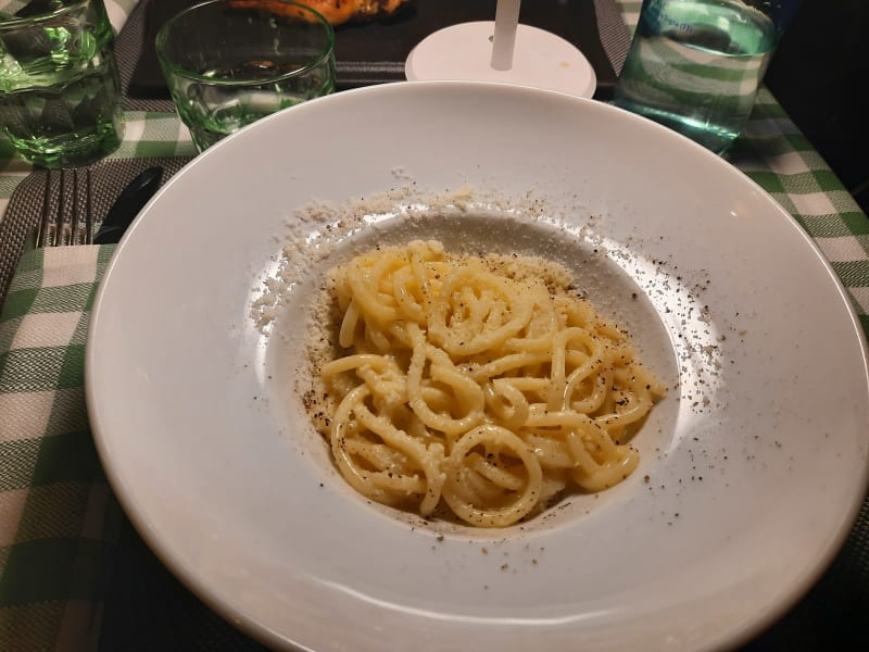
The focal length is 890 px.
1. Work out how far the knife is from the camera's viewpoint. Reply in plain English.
16.7 in from the camera.
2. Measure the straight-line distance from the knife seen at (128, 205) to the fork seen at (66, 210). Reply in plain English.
It's about 1.1 in.
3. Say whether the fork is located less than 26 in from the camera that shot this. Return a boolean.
True
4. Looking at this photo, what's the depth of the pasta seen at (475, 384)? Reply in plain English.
That's 14.0 in.
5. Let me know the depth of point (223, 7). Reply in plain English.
Approximately 18.9 in.
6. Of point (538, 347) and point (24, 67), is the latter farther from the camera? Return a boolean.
True
